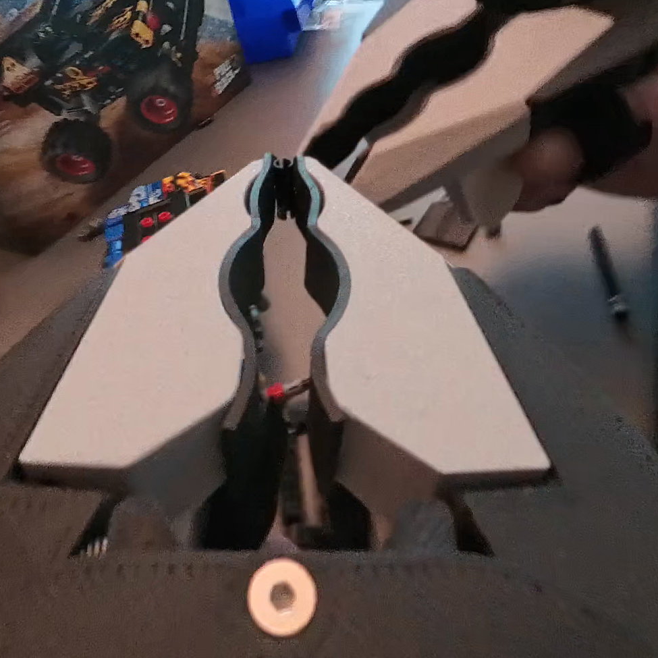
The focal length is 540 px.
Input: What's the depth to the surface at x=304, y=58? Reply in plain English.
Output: 50.5 cm.
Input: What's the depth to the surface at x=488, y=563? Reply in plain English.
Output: 5.9 cm.
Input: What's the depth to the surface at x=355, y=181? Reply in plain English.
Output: 15.2 cm.
